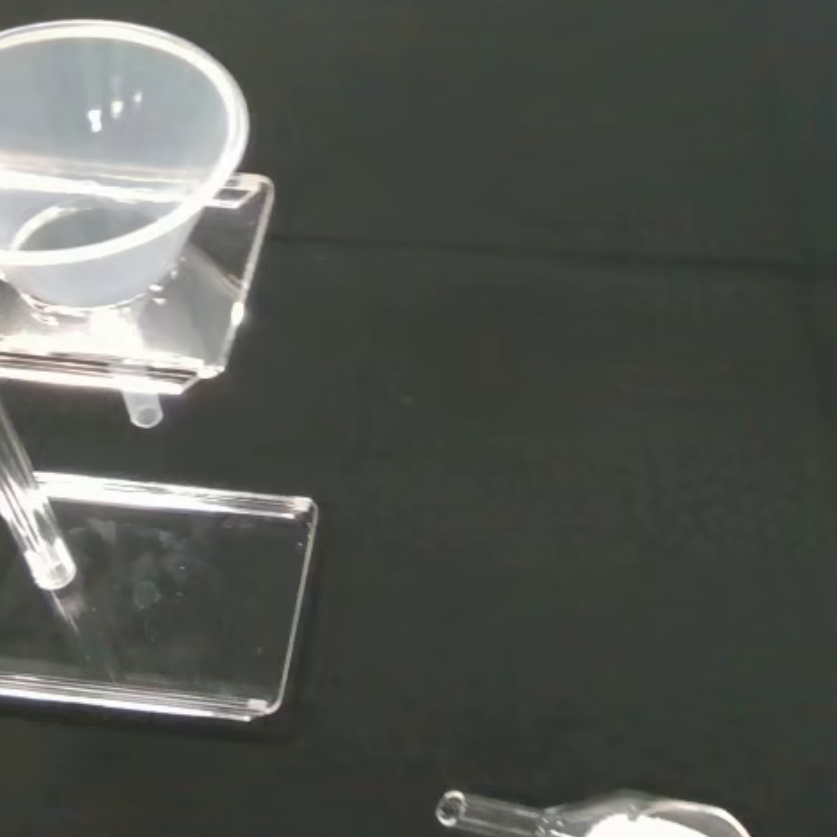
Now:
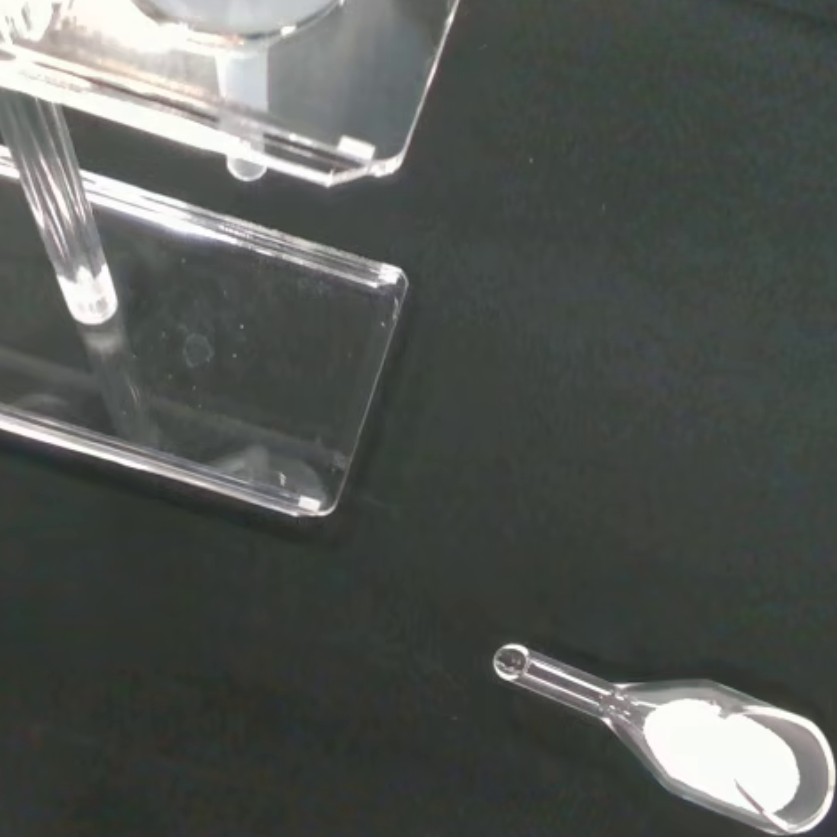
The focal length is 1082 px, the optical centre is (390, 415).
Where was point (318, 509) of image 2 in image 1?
[266, 707]
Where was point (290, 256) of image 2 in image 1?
[217, 506]
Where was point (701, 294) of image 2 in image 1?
[566, 475]
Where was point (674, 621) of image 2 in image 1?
[594, 751]
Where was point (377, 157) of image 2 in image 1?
[205, 365]
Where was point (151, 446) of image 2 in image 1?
[113, 684]
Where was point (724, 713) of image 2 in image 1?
[635, 816]
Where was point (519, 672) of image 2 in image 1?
[457, 817]
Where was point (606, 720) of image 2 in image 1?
out of view
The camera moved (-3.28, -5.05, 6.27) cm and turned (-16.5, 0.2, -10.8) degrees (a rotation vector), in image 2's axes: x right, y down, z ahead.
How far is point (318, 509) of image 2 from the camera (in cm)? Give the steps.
In image 1: (266, 707)
Lens distortion: small
Without the rotation = (266, 707) rotated by (16.5, -0.2, 10.8) degrees = (244, 363)
Parallax in y = 363 - 509 = -146 px
Pixels from centre = 363 - 415 = -52 px
Depth = (focal length × move down - pixels from centre × move ahead) / parallax = (1082 × (-5.05) - (-52) × 6.27) / (-146) = (-5464.1 - (-326.04)) / (-146) = -5138.06 / (-146) = 35.2 cm
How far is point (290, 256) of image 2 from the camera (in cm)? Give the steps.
In image 1: (217, 506)
Lens distortion: small
Without the rotation = (217, 506) rotated by (16.5, -0.2, 10.8) degrees = (225, 157)
Parallax in y = 157 - 256 = -99 px
Pixels from centre = 157 - 415 = -258 px
Depth = (focal length × move down - pixels from centre × move ahead) / parallax = (1082 × (-5.05) - (-258) × 6.27) / (-99) = (-5464.1 - (-1617.66)) / (-99) = -3846.44 / (-99) = 38.9 cm
